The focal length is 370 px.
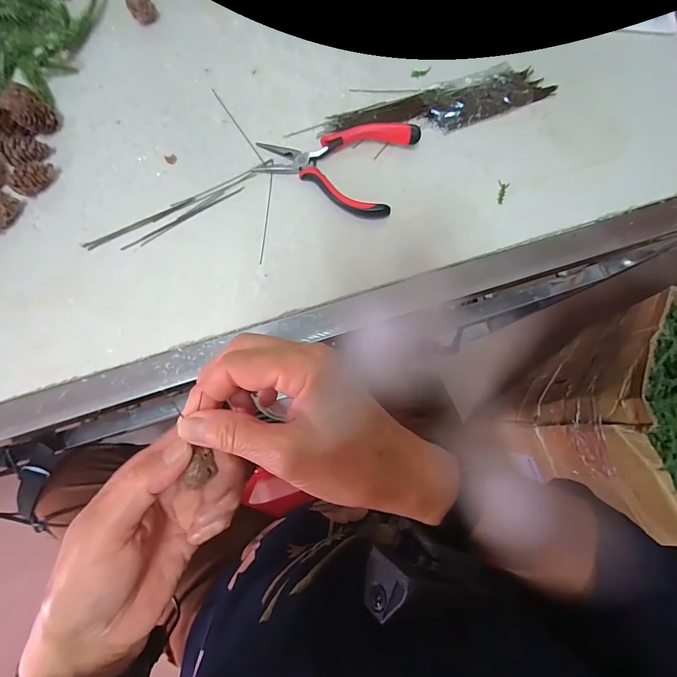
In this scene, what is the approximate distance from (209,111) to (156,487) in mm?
327

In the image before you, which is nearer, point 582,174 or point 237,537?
point 582,174

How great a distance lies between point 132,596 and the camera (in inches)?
7.71

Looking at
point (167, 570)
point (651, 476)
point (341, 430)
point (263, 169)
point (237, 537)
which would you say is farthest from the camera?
point (651, 476)

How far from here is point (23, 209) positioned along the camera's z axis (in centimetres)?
32.4

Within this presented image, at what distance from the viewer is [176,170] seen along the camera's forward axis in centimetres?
33.5

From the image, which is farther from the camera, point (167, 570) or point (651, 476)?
point (651, 476)

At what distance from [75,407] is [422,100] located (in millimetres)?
403

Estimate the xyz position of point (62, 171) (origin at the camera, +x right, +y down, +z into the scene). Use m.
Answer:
(-0.245, -0.148, 0.329)

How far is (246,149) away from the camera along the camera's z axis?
1.107ft

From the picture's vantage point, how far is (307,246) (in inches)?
12.80

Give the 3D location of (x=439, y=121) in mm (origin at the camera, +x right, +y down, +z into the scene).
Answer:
(93, -201, 343)

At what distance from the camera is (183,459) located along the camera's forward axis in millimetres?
191

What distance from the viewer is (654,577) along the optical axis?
0.217 m

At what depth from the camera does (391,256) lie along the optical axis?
324 millimetres

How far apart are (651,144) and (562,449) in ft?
1.786

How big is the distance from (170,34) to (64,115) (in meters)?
0.128

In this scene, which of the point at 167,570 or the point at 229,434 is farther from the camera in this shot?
the point at 167,570

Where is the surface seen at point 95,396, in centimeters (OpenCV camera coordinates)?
(-19.6, 4.7, 30.0)

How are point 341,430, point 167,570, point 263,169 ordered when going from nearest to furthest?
1. point 341,430
2. point 167,570
3. point 263,169

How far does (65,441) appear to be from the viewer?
496mm

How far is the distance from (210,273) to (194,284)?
0.017 m

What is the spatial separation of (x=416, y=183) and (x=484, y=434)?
70.7cm
